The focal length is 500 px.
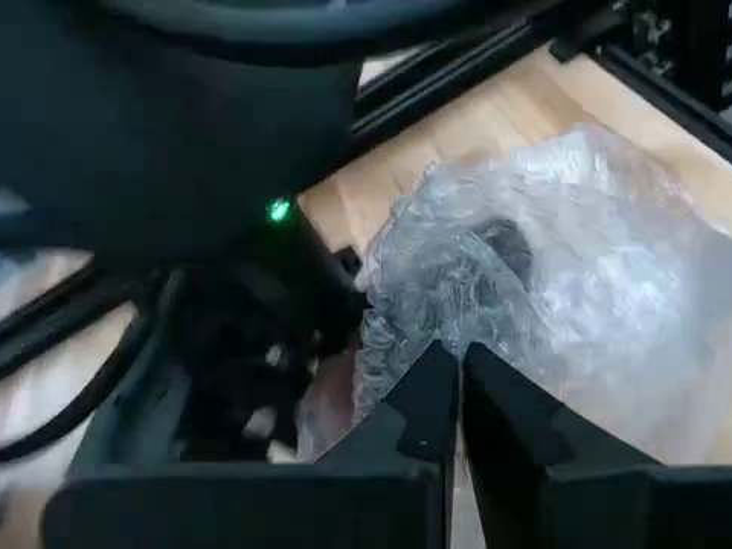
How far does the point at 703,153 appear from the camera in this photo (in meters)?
0.28

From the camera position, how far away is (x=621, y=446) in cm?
5.9

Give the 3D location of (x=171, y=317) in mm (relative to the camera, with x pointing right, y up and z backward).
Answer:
(-55, -12, -147)

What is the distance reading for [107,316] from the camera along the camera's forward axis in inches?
20.01

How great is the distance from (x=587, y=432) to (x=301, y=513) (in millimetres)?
44

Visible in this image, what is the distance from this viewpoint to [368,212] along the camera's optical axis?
0.40m

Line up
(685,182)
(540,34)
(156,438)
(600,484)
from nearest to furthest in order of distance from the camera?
(600,484) < (156,438) < (685,182) < (540,34)

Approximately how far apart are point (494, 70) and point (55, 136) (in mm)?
402

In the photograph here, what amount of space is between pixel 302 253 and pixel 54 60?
0.09m

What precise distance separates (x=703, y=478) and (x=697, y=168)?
1.004 feet

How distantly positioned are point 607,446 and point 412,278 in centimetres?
8.7

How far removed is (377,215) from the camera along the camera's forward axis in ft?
1.29

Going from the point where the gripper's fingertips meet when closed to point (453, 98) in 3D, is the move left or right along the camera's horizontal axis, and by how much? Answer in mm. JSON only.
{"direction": "right", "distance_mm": 57}

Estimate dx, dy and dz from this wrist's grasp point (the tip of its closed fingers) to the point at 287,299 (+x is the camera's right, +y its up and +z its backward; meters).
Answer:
(-0.046, 0.012, -0.056)

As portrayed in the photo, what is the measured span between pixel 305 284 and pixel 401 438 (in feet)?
0.36

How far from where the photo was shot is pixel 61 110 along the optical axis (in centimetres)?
8.9

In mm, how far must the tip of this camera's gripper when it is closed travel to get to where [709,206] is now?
233

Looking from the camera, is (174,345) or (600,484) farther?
(174,345)

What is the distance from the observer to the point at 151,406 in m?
0.14

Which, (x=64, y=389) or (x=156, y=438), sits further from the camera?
(x=64, y=389)

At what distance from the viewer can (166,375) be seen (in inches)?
5.53

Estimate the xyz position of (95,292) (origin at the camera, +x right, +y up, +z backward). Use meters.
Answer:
(-0.266, -0.017, -0.514)

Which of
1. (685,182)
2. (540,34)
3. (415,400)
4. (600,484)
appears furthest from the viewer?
(540,34)

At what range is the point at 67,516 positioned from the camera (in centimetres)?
3.7

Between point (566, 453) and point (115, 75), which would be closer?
point (566, 453)

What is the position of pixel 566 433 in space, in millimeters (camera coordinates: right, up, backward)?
(27, -21, -63)

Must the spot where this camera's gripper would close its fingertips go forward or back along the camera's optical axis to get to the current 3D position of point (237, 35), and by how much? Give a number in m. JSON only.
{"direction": "back", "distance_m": 0.026}
